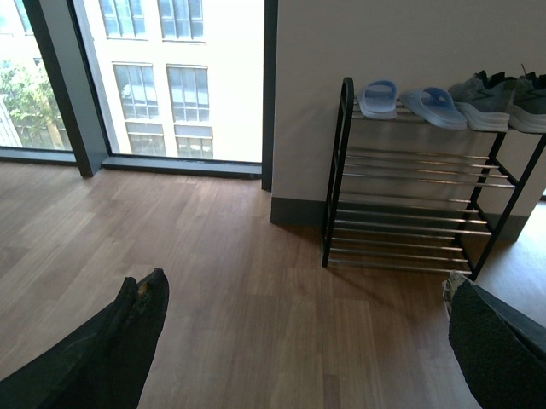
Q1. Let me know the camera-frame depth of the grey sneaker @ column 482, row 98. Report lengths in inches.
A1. 29.9in

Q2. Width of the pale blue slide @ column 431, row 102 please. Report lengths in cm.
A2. 8.2cm

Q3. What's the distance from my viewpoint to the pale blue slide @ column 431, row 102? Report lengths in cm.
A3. 81.5cm

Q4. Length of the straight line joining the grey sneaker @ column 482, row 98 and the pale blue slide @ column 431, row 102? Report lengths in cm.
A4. 10.6cm

